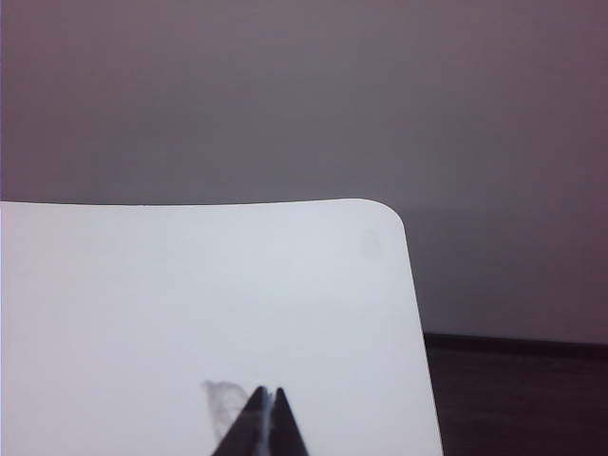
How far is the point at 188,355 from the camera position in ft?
1.08

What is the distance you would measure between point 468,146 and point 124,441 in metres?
0.67

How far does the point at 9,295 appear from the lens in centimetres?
37.8

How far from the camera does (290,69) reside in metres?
0.69

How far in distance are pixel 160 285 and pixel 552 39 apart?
0.62m

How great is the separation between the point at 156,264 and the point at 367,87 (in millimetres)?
456

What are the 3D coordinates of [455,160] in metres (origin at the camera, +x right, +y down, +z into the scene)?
(0.257, -0.117, 0.762)

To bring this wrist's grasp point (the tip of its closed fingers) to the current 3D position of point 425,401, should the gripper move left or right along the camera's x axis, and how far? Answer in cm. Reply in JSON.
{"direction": "right", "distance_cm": 8.9}

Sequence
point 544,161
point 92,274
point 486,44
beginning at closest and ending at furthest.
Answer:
point 92,274, point 486,44, point 544,161

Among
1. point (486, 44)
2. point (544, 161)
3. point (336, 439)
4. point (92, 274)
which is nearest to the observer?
point (336, 439)

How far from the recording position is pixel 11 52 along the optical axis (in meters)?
0.72

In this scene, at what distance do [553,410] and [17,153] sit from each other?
1.38 metres

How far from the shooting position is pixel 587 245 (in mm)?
859

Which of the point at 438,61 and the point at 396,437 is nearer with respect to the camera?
the point at 396,437

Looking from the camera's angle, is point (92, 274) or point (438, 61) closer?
point (92, 274)

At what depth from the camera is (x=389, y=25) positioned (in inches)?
24.97

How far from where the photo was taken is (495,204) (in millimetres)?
813

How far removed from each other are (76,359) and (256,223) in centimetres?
20.2

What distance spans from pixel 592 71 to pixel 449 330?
674 millimetres

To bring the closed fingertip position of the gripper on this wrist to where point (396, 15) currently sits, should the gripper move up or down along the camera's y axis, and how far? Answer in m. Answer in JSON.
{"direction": "up", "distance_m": 0.341}

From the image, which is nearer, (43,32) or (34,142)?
(43,32)

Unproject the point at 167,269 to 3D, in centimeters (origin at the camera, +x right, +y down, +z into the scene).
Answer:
(-13.2, 4.0, 40.3)

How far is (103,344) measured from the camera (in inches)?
13.32

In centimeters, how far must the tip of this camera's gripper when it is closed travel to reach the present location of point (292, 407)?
21.9

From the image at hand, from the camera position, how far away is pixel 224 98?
735 mm

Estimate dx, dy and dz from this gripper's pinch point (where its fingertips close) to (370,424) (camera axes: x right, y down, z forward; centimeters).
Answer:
(5.0, 9.4, 19.2)

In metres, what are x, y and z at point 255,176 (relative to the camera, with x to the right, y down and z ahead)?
(-0.105, -0.097, 0.831)
